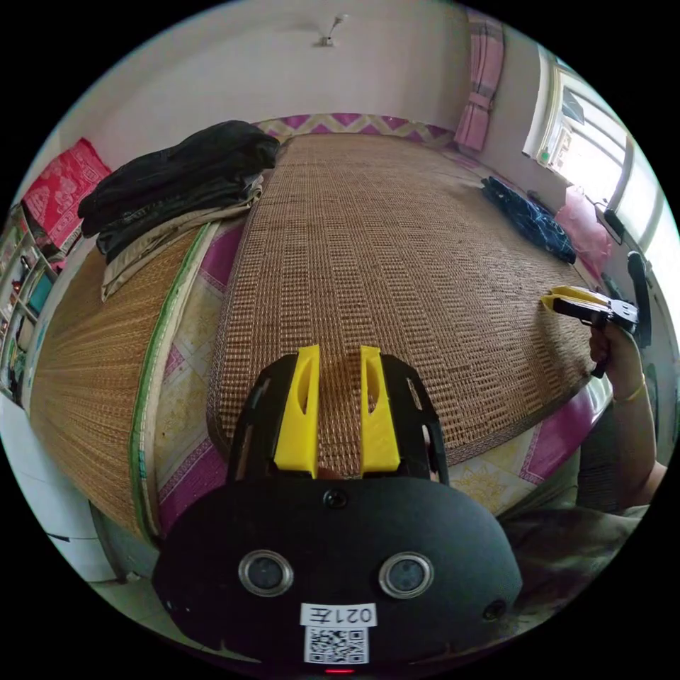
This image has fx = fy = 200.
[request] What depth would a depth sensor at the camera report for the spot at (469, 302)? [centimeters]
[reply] 23.1
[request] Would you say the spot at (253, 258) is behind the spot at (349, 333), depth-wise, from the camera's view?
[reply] Yes.
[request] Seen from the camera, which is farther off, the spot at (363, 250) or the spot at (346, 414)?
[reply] spot at (363, 250)
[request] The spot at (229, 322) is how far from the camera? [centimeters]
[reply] 20.0
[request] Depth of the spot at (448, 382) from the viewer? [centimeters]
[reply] 18.2
